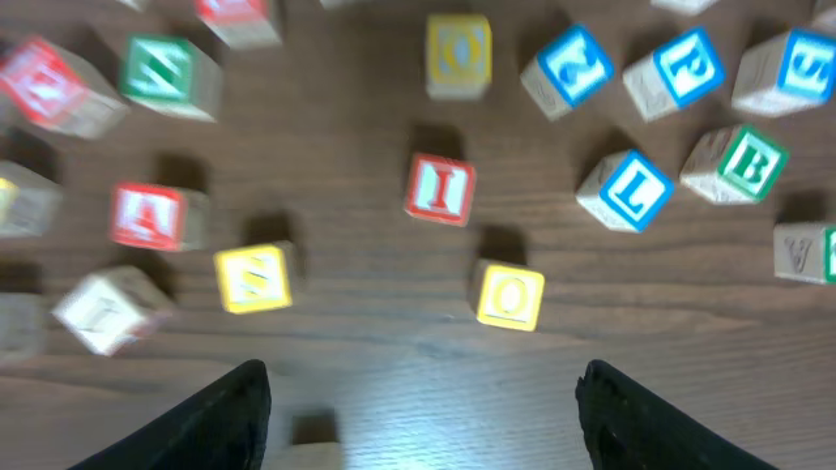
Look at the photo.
<question>1.7 inches wide hole, the yellow block near [251, 266] pass or not
Write 1 for yes and 0 for no.</question>
<answer>1</answer>
